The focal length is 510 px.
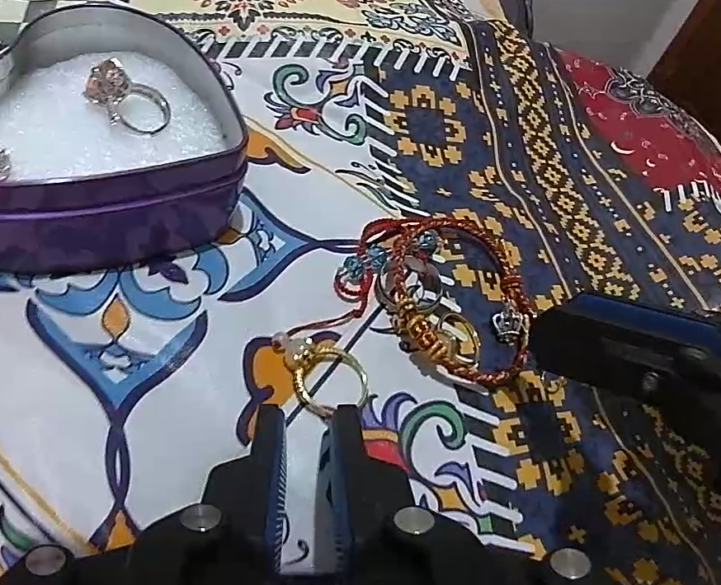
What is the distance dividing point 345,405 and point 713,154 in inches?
13.42

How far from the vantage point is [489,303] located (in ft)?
0.57

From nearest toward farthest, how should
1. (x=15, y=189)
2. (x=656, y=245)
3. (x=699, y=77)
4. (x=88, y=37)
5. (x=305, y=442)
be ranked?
(x=15, y=189) < (x=305, y=442) < (x=88, y=37) < (x=656, y=245) < (x=699, y=77)

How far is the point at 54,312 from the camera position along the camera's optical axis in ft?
0.36

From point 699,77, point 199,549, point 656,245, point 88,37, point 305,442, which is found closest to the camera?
point 199,549

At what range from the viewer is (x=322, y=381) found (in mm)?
135

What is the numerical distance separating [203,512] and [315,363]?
0.07 metres

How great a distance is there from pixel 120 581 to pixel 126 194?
0.288ft

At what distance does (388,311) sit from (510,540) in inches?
3.06

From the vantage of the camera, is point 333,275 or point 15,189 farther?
point 333,275

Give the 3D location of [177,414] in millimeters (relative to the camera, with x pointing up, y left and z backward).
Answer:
(-29, 42, -111)

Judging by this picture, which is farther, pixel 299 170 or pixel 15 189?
pixel 299 170

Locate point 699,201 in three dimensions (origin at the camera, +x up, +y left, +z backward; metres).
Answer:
(0.047, -0.177, -0.218)

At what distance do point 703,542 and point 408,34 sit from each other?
25.1cm

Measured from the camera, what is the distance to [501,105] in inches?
9.72

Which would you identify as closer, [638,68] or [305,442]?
[305,442]

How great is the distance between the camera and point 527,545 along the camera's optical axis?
123 millimetres

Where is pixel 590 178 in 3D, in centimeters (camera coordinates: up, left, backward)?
(6.1, -12.6, -25.2)

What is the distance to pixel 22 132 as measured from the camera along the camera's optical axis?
11.8 cm

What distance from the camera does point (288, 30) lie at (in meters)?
0.20

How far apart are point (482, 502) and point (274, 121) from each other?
0.15 meters

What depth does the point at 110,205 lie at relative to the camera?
112mm

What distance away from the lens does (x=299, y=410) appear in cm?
12.7
